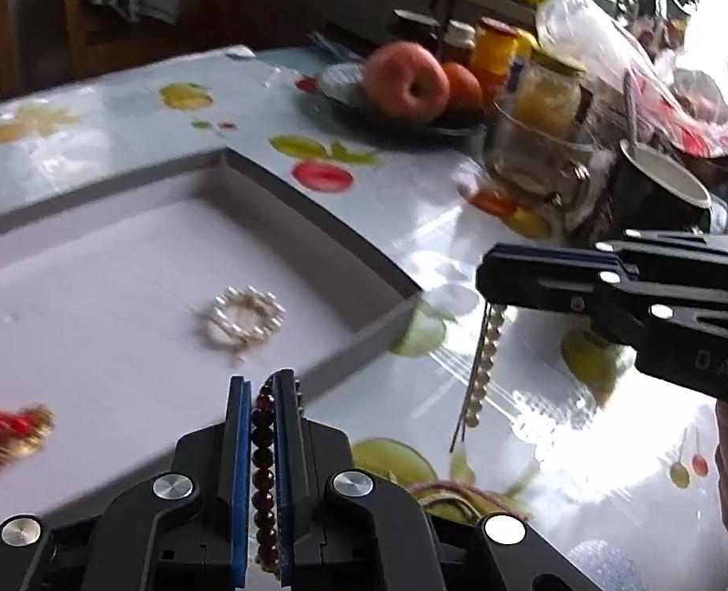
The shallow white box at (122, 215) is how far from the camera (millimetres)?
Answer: About 305 millimetres from the camera.
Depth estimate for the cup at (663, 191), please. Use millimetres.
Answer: The cup at (663, 191) sits about 276 millimetres away.
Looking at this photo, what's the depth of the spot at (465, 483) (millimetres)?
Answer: 227 millimetres.
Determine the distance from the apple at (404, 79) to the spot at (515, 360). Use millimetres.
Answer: I get 305 millimetres.
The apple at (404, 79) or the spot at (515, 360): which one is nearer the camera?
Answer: I'd say the spot at (515, 360).
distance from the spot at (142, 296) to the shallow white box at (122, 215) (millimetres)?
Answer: roughly 79 millimetres
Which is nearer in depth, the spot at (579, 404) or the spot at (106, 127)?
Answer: That would be the spot at (579, 404).
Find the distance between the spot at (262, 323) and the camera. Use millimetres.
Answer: It's 270 millimetres away.
